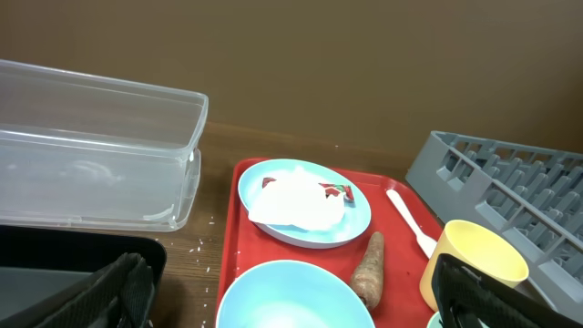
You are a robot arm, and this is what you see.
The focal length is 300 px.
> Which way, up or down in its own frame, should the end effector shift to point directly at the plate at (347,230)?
Down
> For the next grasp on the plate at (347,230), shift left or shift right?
Right
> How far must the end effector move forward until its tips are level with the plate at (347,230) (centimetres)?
23.6 centimetres
